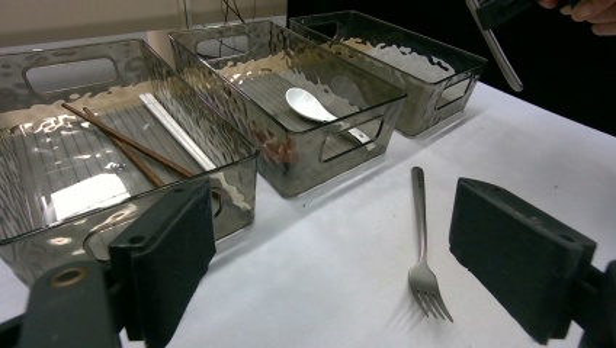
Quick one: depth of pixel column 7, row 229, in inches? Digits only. 7.6
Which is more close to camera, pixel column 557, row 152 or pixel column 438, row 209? pixel column 438, row 209
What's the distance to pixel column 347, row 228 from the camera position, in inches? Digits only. 11.1
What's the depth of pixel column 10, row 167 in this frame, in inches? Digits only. 11.1
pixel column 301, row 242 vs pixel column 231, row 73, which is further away pixel column 231, row 73
